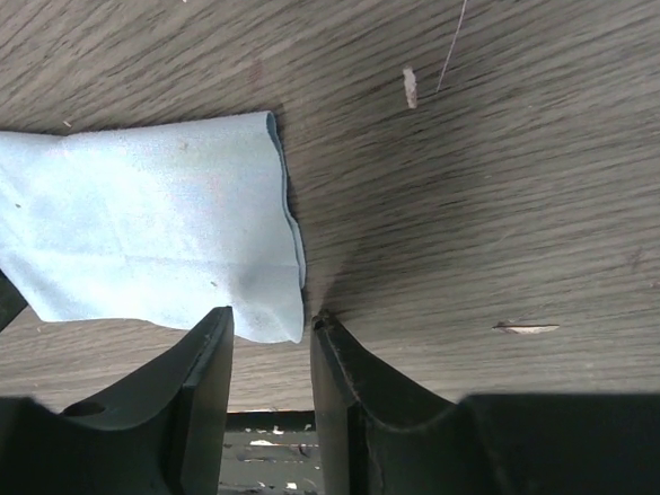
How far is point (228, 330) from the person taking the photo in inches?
5.04

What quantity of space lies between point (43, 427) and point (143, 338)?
0.162 meters

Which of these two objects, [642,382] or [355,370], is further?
[642,382]

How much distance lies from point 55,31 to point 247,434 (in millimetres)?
161

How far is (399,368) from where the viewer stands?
151 millimetres

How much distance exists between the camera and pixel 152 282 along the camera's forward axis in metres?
0.161

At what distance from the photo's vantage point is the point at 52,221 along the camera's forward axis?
158 mm

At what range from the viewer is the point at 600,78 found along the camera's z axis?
9.4cm

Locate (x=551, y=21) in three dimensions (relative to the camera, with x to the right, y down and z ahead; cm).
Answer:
(3.9, -4.0, 9.1)

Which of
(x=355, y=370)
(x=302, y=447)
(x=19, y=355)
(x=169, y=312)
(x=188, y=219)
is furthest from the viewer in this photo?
(x=19, y=355)

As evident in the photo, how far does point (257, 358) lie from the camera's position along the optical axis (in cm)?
17.0

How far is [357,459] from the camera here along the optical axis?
61mm

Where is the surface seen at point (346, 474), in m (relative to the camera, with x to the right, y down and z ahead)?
(0.002, 0.032, 0.068)

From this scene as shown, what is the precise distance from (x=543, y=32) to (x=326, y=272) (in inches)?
2.98

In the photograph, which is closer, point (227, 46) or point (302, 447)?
point (227, 46)

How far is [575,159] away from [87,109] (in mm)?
122

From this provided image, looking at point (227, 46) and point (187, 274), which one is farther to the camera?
point (187, 274)

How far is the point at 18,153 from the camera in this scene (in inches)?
5.64

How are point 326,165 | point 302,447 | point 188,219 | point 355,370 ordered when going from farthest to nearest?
1. point 302,447
2. point 188,219
3. point 326,165
4. point 355,370

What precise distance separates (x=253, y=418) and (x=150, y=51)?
0.467 ft

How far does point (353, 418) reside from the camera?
0.068 m

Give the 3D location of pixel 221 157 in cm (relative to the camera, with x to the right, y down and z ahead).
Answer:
(-2.8, -2.3, 12.4)

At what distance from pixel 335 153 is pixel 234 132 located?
2.6 cm
